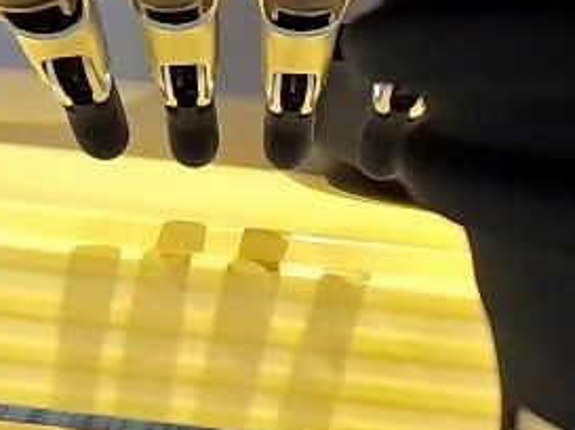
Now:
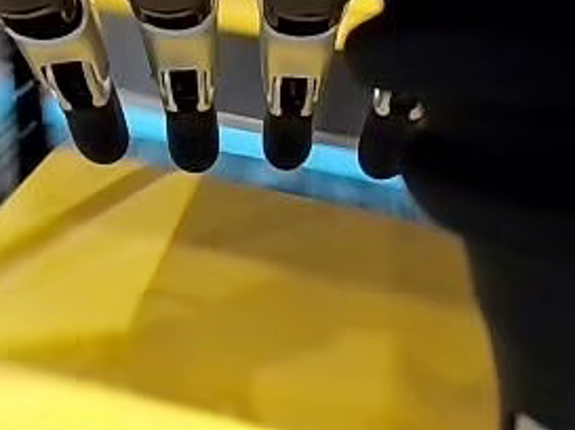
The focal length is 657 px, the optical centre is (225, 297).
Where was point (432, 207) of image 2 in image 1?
on the gripper
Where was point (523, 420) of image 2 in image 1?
on the gripper
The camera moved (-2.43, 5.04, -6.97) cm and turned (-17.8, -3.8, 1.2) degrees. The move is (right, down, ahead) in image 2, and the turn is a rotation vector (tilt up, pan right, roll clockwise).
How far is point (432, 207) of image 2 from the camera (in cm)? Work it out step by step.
In image 1: it moves with the camera, so can't triangulate
Estimated depth: about 6.5 cm
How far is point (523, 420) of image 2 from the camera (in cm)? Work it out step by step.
In image 1: it moves with the camera, so can't triangulate
Estimated depth: about 7.0 cm
